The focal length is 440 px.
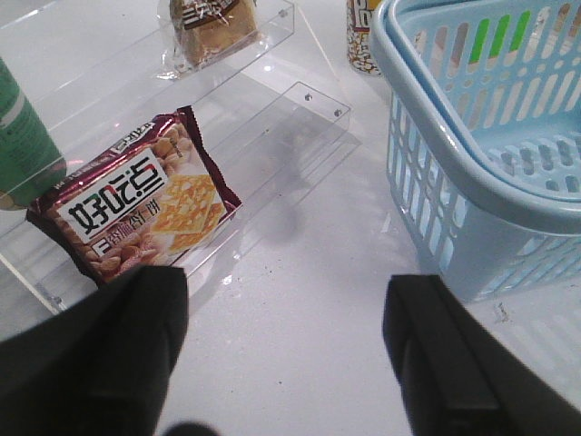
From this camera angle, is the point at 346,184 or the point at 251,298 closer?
the point at 251,298

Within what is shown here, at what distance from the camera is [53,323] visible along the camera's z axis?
0.268 feet

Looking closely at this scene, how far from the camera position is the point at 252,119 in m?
0.539

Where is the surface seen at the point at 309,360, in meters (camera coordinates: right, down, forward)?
(0.015, 0.132, 0.363)

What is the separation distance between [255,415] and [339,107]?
352mm

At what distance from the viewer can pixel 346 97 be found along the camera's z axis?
1.822 feet

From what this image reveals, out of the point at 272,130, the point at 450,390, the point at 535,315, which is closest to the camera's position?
the point at 450,390

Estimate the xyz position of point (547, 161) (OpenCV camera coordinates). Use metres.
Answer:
(0.269, -0.038, 0.471)

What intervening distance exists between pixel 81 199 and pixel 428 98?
246mm

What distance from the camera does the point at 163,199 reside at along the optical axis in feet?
1.199

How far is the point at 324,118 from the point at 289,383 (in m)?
0.304

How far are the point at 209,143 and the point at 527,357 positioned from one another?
1.239ft

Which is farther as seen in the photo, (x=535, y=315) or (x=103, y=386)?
(x=535, y=315)

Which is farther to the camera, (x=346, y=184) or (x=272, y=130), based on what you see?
(x=272, y=130)

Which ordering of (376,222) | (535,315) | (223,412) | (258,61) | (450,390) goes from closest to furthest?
(450,390) → (223,412) → (535,315) → (376,222) → (258,61)

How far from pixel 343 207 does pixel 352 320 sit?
0.390 ft

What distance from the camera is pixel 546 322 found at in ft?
1.223

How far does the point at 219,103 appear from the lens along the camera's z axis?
1.836ft

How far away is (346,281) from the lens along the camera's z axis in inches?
15.90

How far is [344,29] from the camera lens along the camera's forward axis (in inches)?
25.31

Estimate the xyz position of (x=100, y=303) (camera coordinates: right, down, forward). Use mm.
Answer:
(-38, 21, 90)

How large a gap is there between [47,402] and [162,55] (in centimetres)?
41.4

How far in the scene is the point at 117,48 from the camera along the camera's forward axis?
63.7 centimetres
